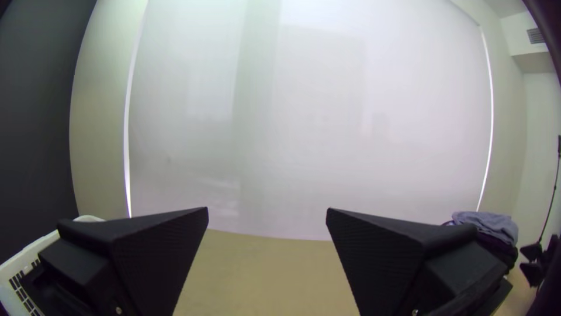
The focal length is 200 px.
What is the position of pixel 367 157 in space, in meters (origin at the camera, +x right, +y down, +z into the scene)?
(0.364, -0.015, 0.665)

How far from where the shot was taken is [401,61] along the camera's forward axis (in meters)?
0.593

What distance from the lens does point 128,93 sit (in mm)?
673

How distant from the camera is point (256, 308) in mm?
307

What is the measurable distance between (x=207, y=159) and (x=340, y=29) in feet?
2.259

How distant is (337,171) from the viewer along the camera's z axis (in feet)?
2.226

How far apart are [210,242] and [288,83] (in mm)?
555

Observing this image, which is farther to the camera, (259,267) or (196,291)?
(259,267)

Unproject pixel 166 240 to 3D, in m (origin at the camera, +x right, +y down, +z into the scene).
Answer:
(-0.039, 0.030, 0.067)

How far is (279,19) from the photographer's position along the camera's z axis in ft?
1.966

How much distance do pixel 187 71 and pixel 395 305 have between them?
78.7cm

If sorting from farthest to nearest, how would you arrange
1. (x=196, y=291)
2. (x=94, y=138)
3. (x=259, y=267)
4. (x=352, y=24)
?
(x=94, y=138), (x=352, y=24), (x=259, y=267), (x=196, y=291)

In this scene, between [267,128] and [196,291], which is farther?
[267,128]

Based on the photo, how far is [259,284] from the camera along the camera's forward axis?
378 mm

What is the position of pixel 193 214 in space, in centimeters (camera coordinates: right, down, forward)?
(-3.6, 2.6, 9.1)

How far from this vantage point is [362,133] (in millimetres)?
653

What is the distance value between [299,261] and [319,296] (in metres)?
0.135

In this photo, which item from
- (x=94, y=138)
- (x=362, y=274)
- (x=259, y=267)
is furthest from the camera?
(x=94, y=138)

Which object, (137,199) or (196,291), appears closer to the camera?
(196,291)

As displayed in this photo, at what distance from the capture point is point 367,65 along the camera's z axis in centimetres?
60.9

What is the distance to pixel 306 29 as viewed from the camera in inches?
23.66

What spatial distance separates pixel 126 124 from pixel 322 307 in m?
0.917

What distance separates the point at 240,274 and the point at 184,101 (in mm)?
589
